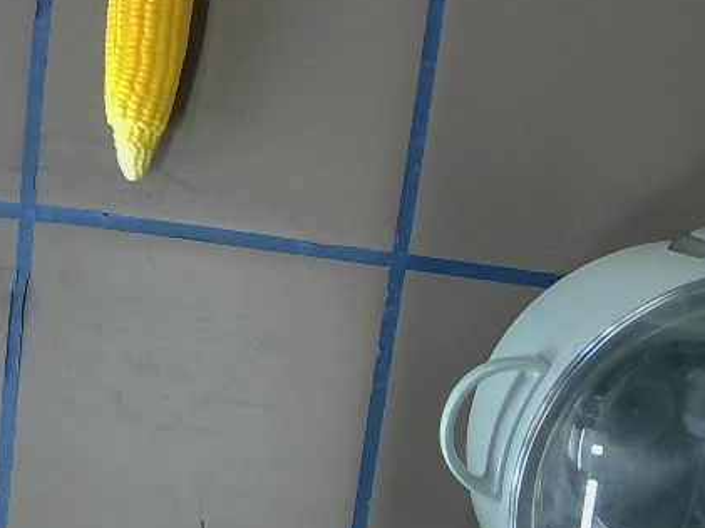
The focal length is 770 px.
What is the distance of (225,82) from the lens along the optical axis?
0.476m

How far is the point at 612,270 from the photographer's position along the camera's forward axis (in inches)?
16.14

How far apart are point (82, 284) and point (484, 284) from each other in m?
0.255

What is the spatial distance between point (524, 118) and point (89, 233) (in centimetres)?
28.0

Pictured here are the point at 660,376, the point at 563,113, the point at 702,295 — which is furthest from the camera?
the point at 563,113

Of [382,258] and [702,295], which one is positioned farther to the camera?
[382,258]

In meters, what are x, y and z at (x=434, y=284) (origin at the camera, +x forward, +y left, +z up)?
(0.487, -0.051, -0.013)

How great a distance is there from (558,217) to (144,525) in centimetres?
33.2

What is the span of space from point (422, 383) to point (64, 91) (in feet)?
0.951

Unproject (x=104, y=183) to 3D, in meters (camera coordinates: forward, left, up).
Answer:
(0.482, 0.156, 0.051)

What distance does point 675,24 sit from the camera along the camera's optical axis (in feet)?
1.545

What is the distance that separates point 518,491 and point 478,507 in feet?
0.153

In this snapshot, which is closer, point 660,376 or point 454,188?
point 660,376

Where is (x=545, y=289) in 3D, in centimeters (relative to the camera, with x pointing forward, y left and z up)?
(48.7, -11.9, -1.6)

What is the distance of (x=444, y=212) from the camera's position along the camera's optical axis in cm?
48.3

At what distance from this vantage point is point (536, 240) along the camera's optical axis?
1.587ft

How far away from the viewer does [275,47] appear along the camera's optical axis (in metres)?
0.473

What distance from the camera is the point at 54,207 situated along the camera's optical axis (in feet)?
1.584

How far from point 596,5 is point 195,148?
255mm

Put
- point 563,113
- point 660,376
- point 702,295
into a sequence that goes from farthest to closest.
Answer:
point 563,113
point 660,376
point 702,295

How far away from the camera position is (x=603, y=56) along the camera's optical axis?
47.3 centimetres

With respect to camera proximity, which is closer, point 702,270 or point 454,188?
point 702,270

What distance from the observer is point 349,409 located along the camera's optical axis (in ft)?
1.624
